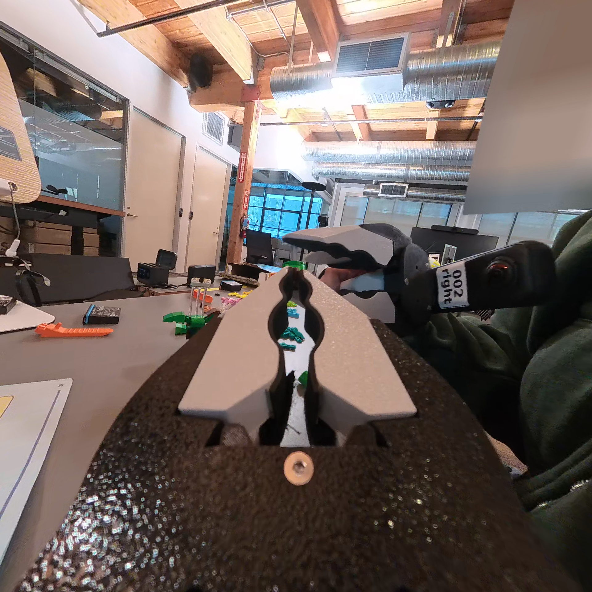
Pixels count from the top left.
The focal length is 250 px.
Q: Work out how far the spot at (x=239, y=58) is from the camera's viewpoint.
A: 3253 mm
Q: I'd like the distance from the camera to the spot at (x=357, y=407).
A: 65 mm
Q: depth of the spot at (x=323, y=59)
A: 2901 mm
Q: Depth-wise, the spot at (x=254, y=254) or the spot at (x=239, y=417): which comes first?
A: the spot at (x=239, y=417)
